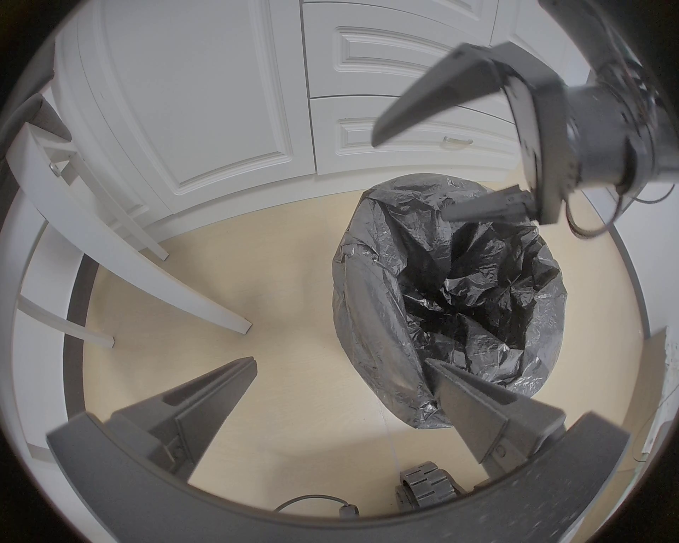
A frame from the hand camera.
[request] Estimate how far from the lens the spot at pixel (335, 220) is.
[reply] 46.1 centimeters
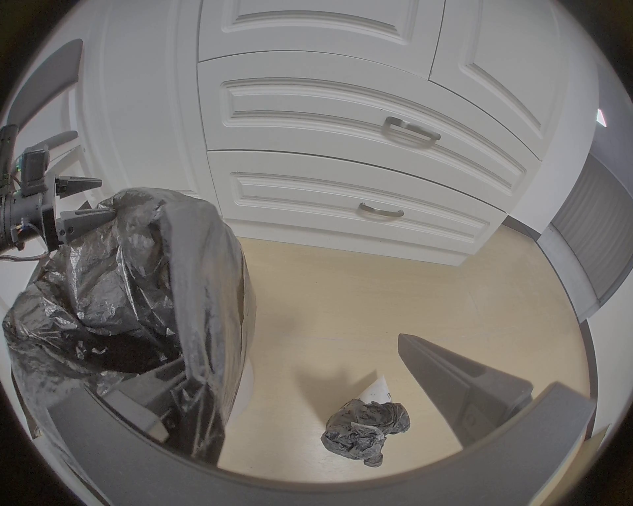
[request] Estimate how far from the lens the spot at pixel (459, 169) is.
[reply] 27.5 centimeters
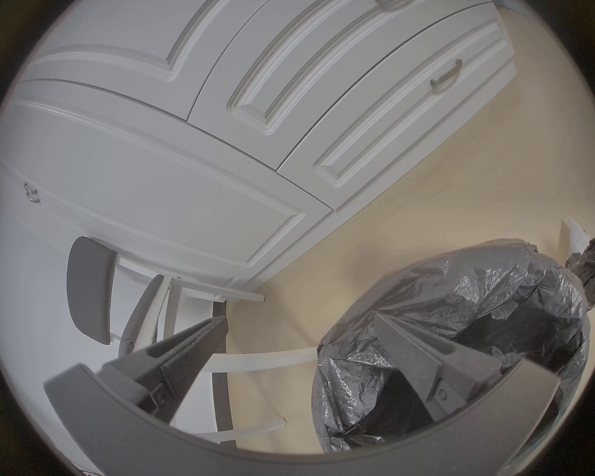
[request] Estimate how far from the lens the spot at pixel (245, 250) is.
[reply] 48.1 centimeters
